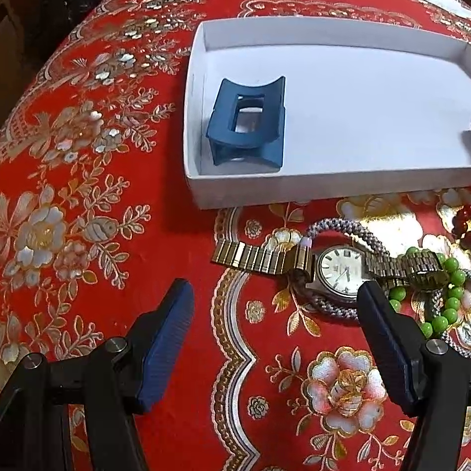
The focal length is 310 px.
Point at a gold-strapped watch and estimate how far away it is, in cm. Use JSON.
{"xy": [334, 272], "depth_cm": 15.8}
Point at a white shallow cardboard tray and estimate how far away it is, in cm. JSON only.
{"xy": [381, 102], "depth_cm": 24.9}
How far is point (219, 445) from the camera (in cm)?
11.9
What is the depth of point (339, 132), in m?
0.225
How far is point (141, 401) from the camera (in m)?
0.060
